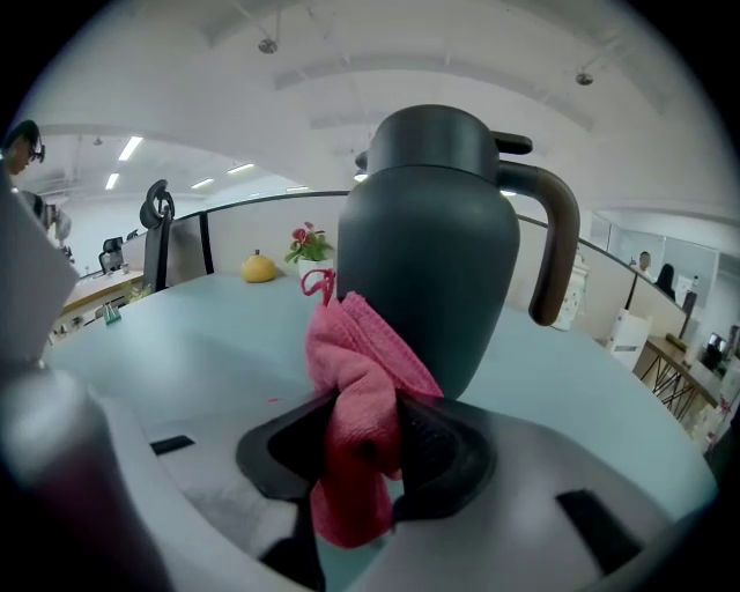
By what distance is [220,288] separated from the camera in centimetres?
38.8

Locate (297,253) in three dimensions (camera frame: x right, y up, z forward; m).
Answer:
(-0.176, 0.119, 0.404)

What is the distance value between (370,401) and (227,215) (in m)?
0.73

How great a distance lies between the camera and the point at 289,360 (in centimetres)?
18.0

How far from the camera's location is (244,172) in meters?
3.68

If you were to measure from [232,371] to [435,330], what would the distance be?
0.20 metres

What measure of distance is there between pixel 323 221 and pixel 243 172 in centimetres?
590.2

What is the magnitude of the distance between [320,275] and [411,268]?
1.159ft

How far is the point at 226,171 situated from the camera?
11.104ft

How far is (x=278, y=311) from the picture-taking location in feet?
0.95

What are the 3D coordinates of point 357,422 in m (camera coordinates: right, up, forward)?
(-0.006, -0.060, 0.077)

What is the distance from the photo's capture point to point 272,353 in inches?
7.32

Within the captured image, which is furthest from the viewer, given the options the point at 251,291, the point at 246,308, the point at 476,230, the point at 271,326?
the point at 251,291

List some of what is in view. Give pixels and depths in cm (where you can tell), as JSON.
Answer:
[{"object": "kettle", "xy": [430, 254], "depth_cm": 8.4}, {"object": "pink cloth", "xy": [361, 377]}]

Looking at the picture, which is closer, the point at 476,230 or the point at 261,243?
the point at 476,230

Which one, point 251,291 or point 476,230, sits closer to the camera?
point 476,230

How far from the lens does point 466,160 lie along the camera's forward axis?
0.07m

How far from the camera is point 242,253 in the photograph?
0.52m
